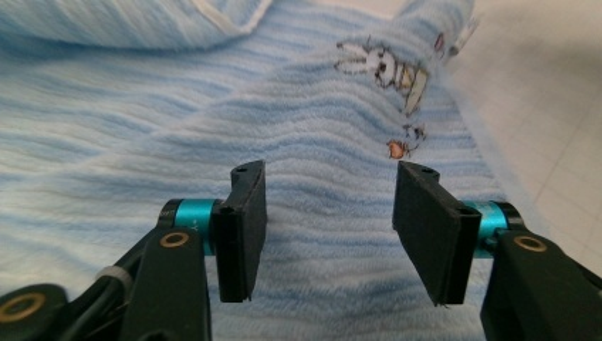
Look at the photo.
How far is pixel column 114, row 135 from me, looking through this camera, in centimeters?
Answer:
14.3 centimeters
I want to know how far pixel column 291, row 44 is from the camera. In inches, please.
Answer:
7.7 inches
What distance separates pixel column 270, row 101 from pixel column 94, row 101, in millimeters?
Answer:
89 millimeters
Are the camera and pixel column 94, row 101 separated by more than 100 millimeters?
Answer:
Yes
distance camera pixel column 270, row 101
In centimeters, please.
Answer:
15.3 centimeters
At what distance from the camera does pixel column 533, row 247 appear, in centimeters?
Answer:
6.7 centimeters
